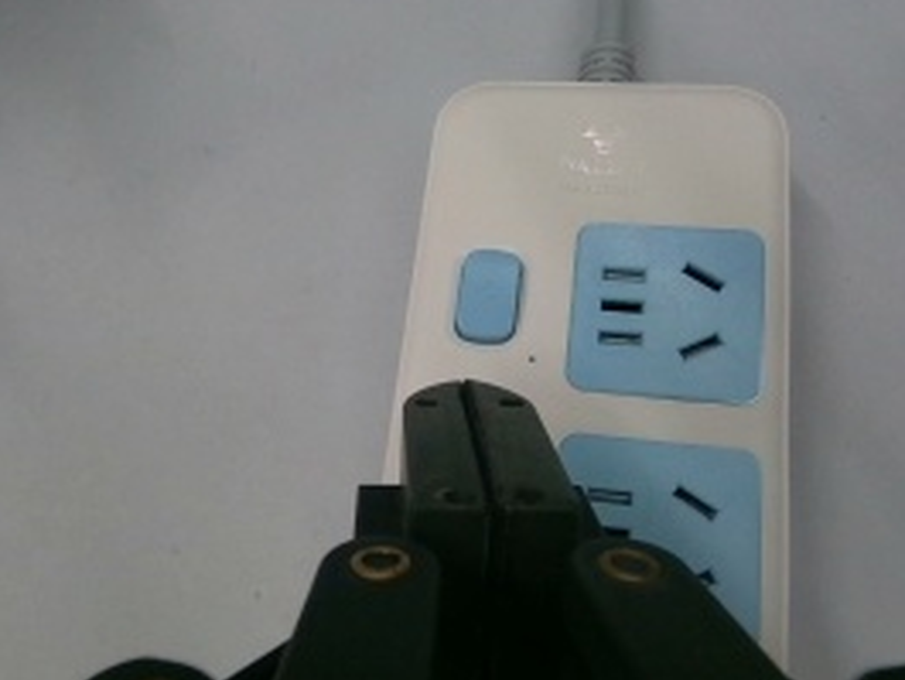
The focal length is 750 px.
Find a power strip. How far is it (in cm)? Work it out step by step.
Pixel: (599, 285)
Edges: (401, 372), (787, 372)
Size in pixels = 787 − 401 = 386 px
True size ≈ 6.9 cm
Distance from the camera = focal length × true size ÷ size in pixels = 750 × 6.9 ÷ 386 = 13.4 cm
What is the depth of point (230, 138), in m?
0.200
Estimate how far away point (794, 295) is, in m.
0.163
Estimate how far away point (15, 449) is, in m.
0.185
